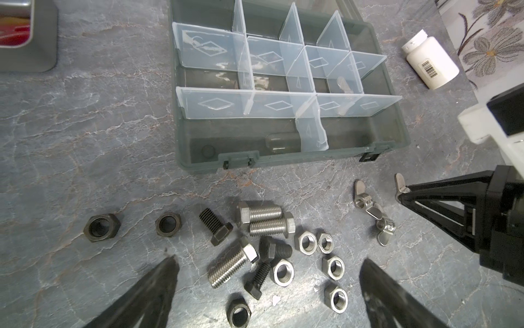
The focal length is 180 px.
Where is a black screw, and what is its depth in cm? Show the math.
Location: (221, 230)
Endpoints: (200, 212), (225, 237)
Apparent size = sqrt((225 - 200)^2 + (237 - 212)^2) = 35 px
Real size: about 3.5 cm
Depth = focal length * real size / apparent size = 180 * 3.5 / 35 = 18.0 cm
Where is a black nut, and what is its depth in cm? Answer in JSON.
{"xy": [102, 226], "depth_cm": 16.4}
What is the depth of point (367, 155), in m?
0.250
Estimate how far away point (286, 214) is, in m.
0.205
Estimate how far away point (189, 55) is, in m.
0.212
